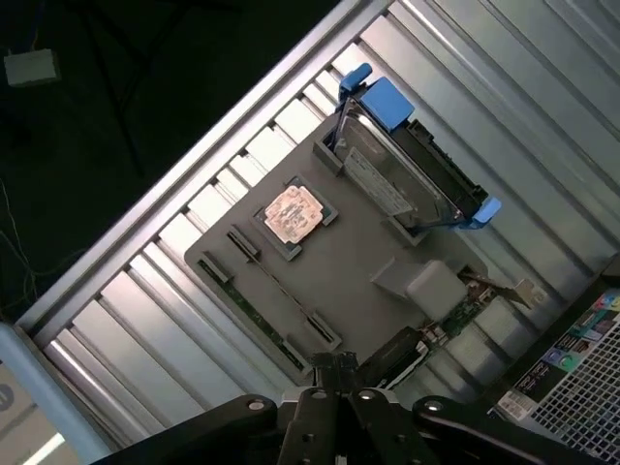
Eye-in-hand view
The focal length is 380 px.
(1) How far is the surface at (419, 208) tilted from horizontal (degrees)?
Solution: 90°
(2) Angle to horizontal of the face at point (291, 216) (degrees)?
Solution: 1°
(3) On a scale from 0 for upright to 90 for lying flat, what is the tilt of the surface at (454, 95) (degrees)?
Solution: 90°
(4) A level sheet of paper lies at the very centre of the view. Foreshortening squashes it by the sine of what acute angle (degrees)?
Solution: 88°
